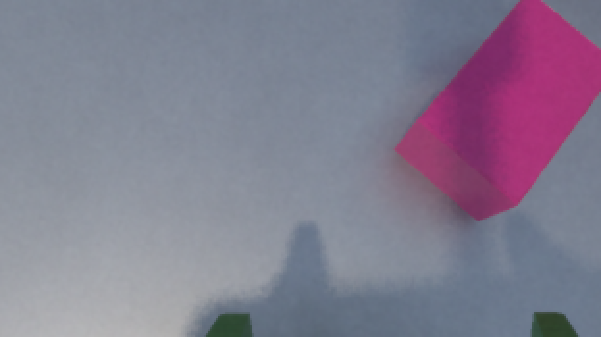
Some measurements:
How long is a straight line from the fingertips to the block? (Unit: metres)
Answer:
0.079
